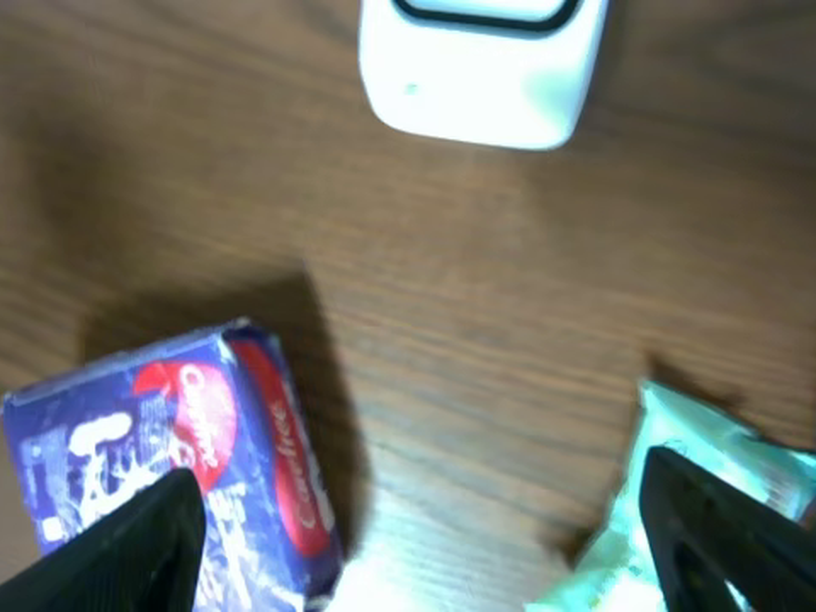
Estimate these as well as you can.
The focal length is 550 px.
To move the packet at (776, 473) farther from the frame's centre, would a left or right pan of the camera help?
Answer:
Left
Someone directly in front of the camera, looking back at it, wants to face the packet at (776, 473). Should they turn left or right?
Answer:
Left
